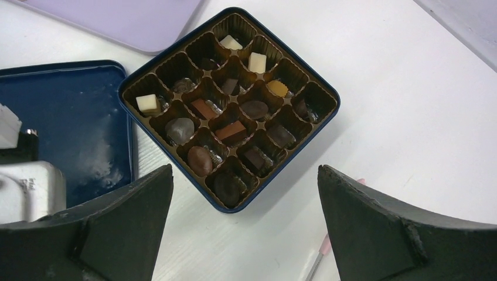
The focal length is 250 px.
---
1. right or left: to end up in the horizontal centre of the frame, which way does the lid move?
right
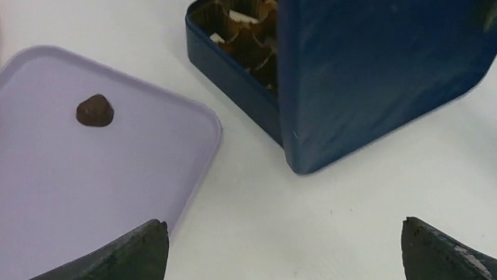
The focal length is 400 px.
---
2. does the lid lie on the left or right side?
right
